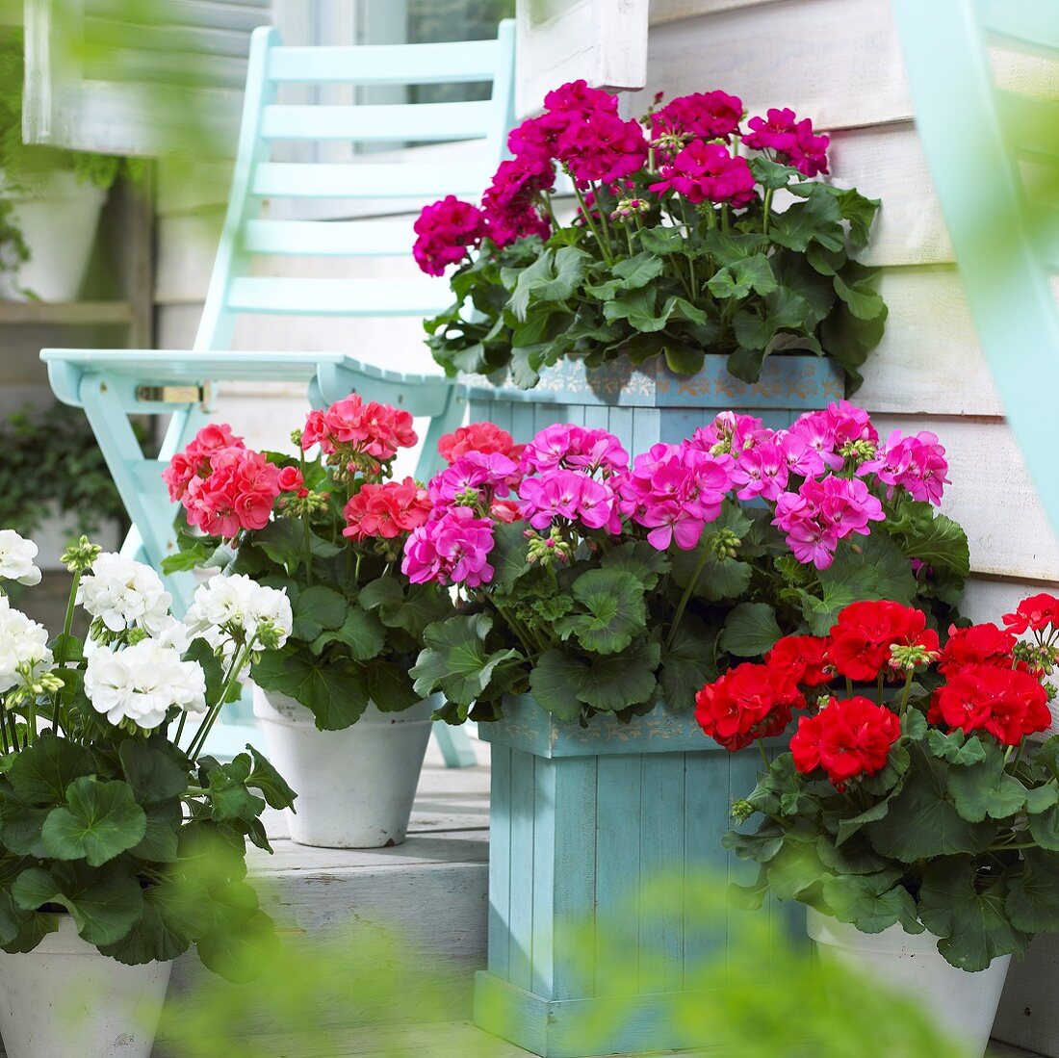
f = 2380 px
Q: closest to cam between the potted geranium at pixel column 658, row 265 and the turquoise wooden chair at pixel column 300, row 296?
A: The potted geranium.
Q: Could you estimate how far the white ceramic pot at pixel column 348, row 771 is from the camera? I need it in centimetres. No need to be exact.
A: About 245 centimetres.
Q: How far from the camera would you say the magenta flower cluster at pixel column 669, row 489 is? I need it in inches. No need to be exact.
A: About 87 inches.
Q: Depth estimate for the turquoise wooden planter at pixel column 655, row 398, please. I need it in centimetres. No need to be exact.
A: About 246 centimetres.
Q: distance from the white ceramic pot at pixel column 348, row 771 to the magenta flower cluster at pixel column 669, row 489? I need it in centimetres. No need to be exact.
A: About 48 centimetres.
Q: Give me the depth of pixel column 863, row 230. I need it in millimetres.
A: About 2483 millimetres.
